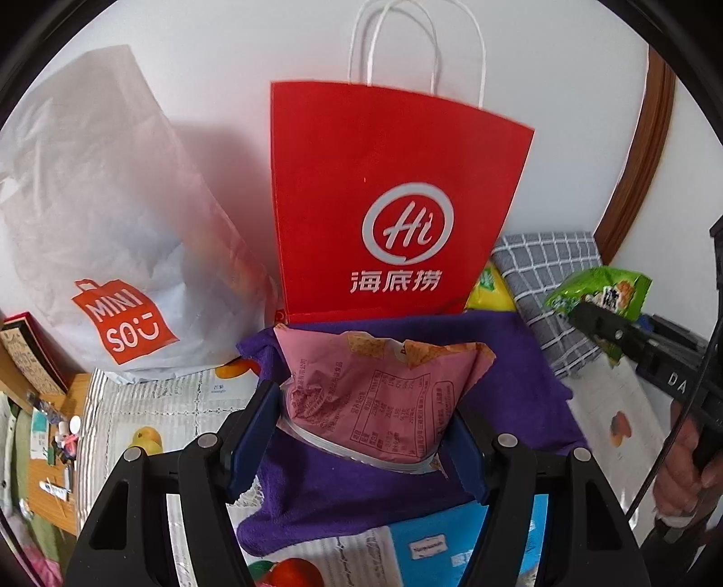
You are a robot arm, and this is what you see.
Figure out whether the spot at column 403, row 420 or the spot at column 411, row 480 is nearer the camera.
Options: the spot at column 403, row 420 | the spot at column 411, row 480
the spot at column 403, row 420
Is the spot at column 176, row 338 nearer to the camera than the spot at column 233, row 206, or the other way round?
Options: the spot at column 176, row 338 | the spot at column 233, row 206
the spot at column 176, row 338
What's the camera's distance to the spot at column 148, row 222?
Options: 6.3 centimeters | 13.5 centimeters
13.5 centimeters
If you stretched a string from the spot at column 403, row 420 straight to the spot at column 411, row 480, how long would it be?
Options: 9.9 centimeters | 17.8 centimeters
17.8 centimeters
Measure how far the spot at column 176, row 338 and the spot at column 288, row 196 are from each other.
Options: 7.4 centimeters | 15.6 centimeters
15.6 centimeters
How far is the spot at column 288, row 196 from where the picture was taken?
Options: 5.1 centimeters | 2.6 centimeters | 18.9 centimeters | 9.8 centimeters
18.9 centimeters
